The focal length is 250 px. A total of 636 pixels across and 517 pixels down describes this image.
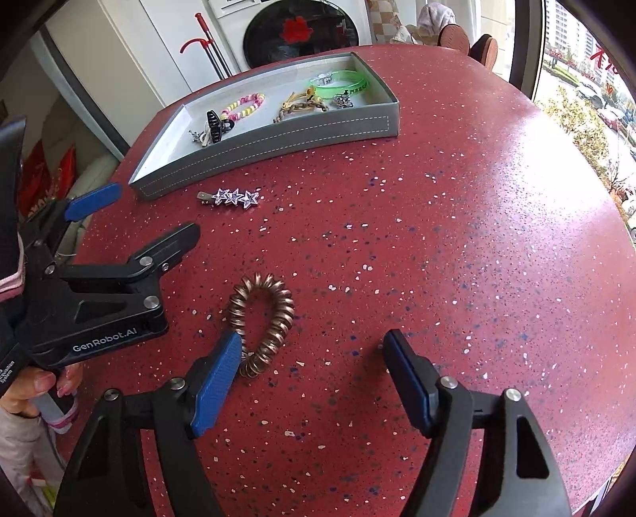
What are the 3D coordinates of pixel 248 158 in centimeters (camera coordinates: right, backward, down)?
(-5.8, -20.5, -10.5)

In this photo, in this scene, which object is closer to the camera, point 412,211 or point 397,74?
point 412,211

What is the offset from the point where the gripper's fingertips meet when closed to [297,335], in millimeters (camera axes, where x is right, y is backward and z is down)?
(-9, -6, -1)

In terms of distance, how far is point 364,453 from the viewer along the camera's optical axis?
0.324ft

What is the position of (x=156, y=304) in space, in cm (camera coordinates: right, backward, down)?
(-6.7, -8.9, 1.4)

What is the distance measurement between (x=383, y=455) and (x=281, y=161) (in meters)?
0.232

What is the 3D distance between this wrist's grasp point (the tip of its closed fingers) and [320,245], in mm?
60

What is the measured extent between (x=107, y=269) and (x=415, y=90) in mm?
353

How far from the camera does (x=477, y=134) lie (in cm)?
17.3

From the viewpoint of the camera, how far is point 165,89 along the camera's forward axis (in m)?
0.634

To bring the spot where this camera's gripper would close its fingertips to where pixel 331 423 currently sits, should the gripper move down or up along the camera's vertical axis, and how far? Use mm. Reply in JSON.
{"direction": "down", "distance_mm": 43}

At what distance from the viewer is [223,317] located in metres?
0.150

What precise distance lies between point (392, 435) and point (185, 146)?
0.375 m

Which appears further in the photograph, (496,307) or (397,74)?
(397,74)

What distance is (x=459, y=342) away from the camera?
11.2 centimetres

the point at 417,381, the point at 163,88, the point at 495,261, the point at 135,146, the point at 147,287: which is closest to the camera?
the point at 417,381

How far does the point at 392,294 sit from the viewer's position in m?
0.133

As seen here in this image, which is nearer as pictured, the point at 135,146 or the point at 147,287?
the point at 147,287

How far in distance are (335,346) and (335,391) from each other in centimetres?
2.5

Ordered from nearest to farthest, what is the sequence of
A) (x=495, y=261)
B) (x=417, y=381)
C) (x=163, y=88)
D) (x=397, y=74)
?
(x=417, y=381) → (x=495, y=261) → (x=397, y=74) → (x=163, y=88)

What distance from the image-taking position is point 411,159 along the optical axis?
173 mm

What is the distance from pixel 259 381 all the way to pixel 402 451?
89 millimetres

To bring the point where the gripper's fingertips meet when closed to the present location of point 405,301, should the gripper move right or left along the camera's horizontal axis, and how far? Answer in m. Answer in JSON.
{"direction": "right", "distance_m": 0.052}

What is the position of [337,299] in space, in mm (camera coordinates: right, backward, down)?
(15, -139, 16)

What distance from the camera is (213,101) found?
0.999ft

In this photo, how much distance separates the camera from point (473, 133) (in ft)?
0.571

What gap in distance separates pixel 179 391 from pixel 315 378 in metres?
0.075
